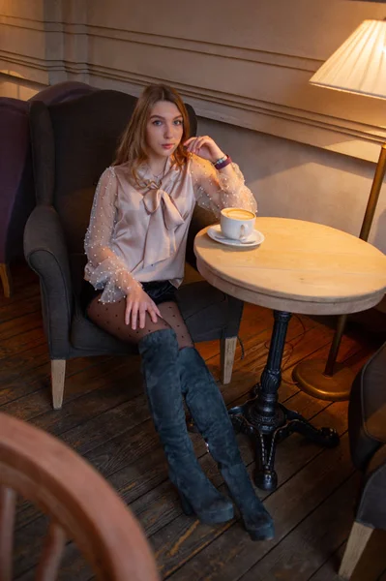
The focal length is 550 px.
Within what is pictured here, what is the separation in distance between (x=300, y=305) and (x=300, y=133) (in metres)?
1.08

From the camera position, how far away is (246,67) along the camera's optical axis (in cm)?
223

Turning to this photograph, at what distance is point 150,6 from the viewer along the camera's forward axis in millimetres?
2549

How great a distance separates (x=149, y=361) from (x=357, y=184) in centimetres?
114

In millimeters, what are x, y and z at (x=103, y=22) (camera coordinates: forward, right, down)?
(2824, -465, -1382)

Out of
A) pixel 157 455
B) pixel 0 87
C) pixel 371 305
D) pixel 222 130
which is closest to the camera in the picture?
pixel 371 305

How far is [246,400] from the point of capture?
192cm

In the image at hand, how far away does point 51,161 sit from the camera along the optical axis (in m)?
1.99

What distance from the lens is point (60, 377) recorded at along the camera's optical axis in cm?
174

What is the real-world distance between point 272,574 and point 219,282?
2.39 ft

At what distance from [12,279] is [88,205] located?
2.48 feet

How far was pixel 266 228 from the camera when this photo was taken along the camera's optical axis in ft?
5.56

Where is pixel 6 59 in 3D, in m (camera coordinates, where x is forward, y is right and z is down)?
(3.45, -1.18, -1.46)

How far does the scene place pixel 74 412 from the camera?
1.79m

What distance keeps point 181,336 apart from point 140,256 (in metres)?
0.29

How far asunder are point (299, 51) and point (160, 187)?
0.85 meters

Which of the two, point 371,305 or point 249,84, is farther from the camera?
point 249,84

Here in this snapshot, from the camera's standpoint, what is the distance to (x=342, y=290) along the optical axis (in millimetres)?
1317

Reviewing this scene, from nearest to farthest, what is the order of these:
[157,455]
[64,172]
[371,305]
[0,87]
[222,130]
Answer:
[371,305], [157,455], [64,172], [222,130], [0,87]

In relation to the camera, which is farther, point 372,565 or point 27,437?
point 372,565

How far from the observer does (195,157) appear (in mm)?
1757

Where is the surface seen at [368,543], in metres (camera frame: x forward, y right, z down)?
(1.46, 0.47, 0.68)

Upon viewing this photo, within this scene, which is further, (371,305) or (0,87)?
(0,87)
